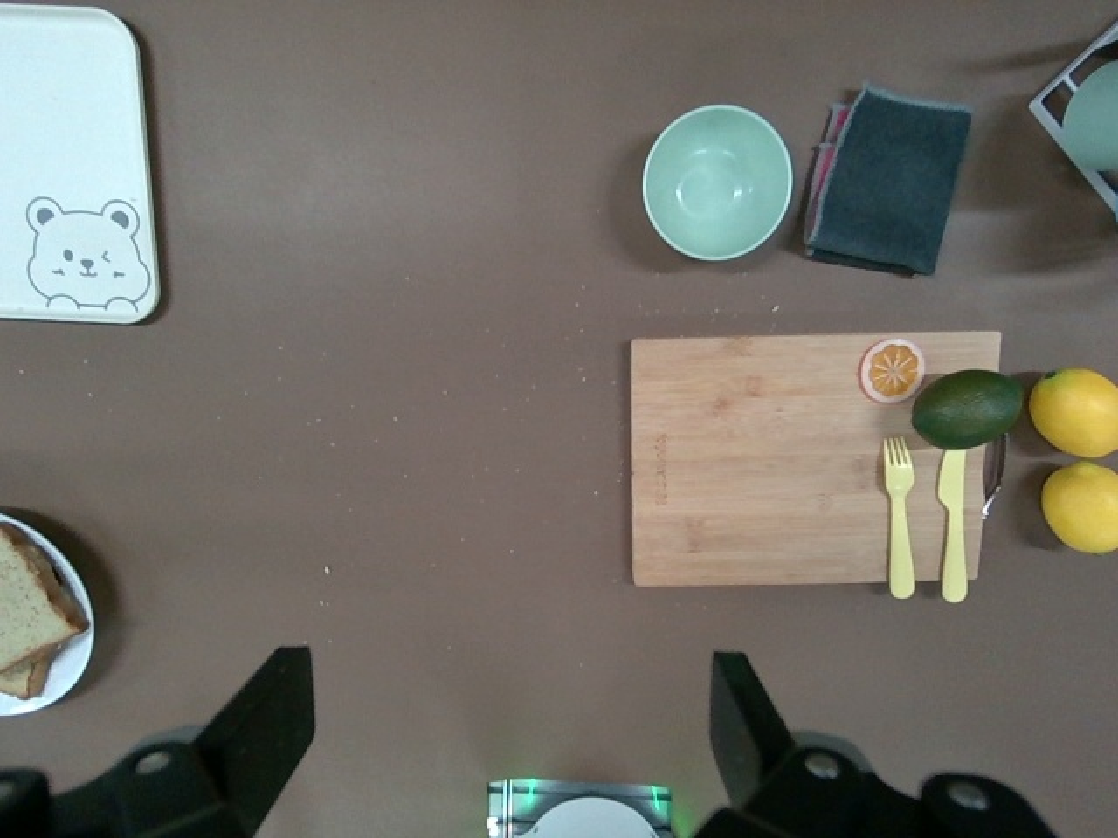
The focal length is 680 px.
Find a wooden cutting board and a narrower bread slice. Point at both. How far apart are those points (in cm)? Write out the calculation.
Wooden cutting board: pixel (759, 489), depth ~ 63.0 cm
Narrower bread slice: pixel (41, 611), depth ~ 64.1 cm
Difference across the image ~ 69.2 cm
Depth difference = 64.1 - 63.0 = 1.1 cm
Straight-line distance = sqrt(difference across the image**2 + depth difference**2) = sqrt(69.2**2 + 1.1**2) = 69.2 cm
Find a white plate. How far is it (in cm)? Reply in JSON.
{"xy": [72, 662], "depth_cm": 67.8}
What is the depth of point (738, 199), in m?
0.58
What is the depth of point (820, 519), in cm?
63.4
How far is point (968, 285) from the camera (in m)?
0.60
